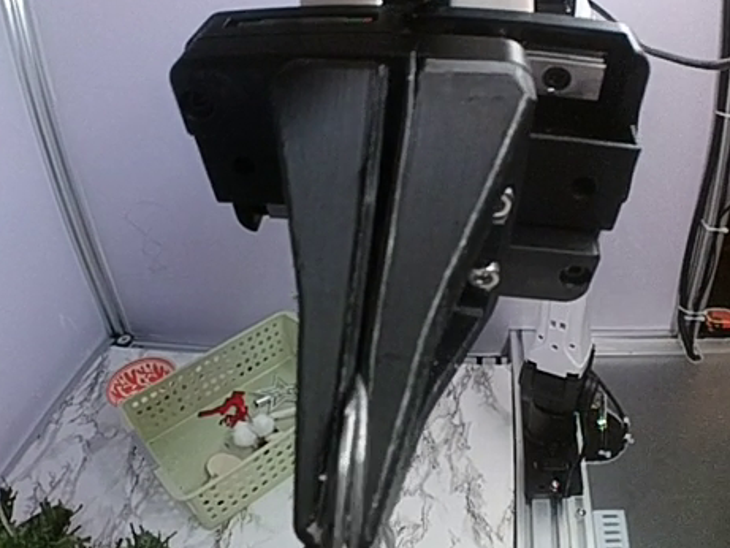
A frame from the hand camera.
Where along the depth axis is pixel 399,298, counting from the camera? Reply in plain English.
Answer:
Relative to the camera, pixel 399,298 sits at a depth of 7.1 centimeters.
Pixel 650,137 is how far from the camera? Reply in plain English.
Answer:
The depth of pixel 650,137 is 63.1 centimeters.
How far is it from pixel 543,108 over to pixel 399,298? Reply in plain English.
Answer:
distance from pixel 543,108 to pixel 399,298 is roughly 5.8 centimeters
